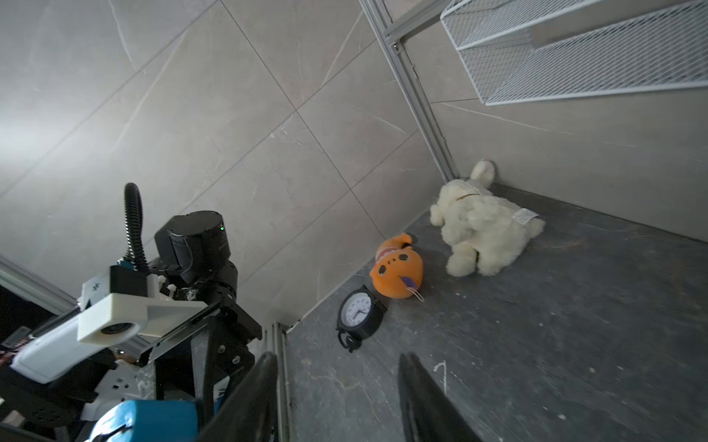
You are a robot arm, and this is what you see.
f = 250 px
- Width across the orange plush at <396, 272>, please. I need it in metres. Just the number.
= 0.104
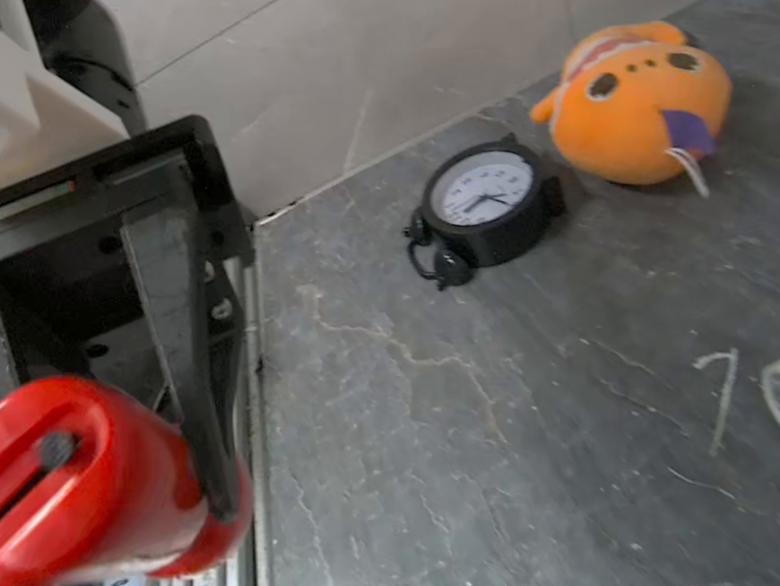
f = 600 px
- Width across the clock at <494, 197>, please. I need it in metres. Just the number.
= 0.135
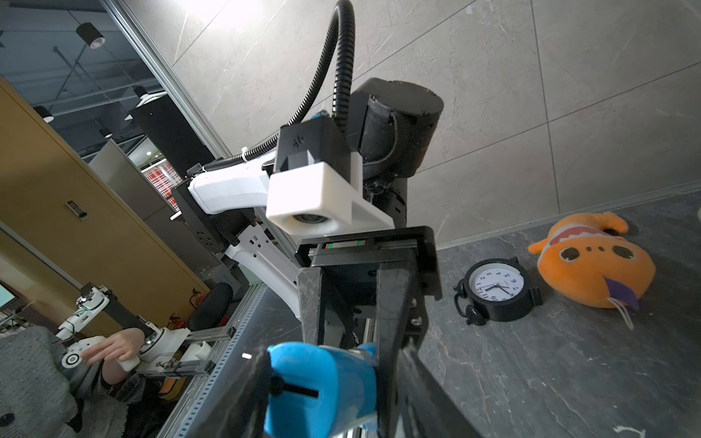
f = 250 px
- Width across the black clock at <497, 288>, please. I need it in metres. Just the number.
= 0.132
